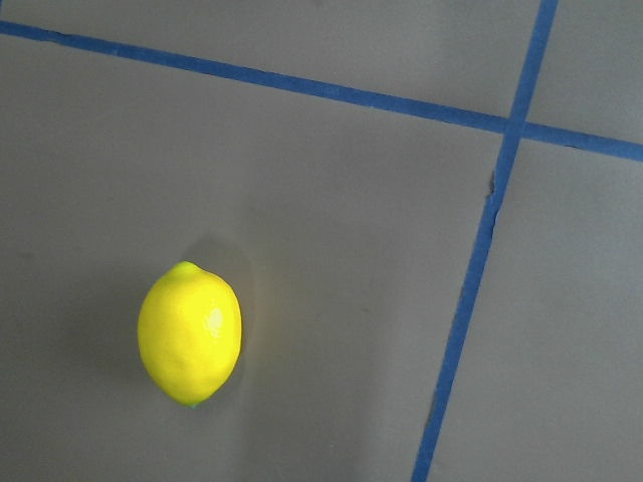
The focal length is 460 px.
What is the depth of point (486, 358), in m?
0.303
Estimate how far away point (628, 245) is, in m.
0.284
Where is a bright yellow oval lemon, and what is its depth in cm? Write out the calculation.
Location: (191, 313)
Edges: (149, 373), (232, 290)
Apparent span = sqrt((232 - 149)**2 + (373 - 290)**2) = 117 px
Actual span ~ 7.2 cm
Depth = focal length * actual span / apparent span = 460 * 7.2 / 117 = 28.3 cm
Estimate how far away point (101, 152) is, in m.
0.349
